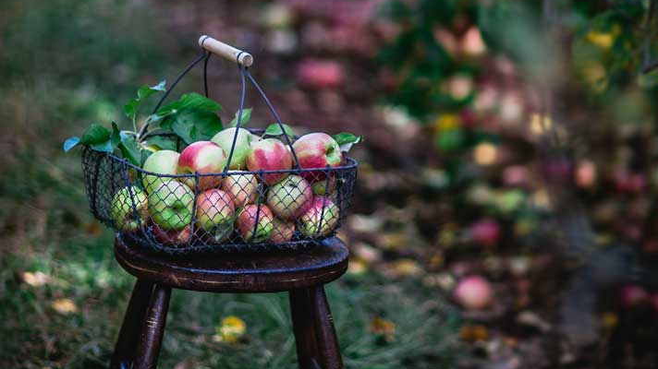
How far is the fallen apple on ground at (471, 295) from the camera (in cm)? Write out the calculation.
Edges: (453, 293), (493, 293)
True size ≈ 13.6 cm
Size in the image = 493 − 453 = 40 px
Focal length ≈ 970 px
Distance from the camera = focal length × true size ÷ size in the image = 970 × 13.6 ÷ 40 = 329.8 cm
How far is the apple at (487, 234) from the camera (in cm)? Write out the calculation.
Edges: (470, 233), (501, 233)
True size ≈ 11.7 cm
Size in the image = 501 − 470 = 31 px
Distance from the camera = focal length × true size ÷ size in the image = 970 × 11.7 ÷ 31 = 366.1 cm
